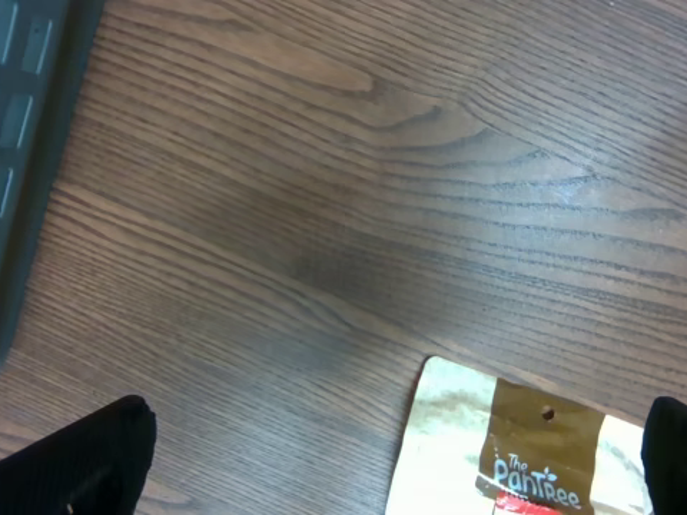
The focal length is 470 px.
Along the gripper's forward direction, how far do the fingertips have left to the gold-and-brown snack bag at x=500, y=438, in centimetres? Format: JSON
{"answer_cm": 12.2}

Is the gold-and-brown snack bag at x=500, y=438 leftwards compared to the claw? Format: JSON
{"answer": false}

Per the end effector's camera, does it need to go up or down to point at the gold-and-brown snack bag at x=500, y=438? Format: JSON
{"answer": "down"}

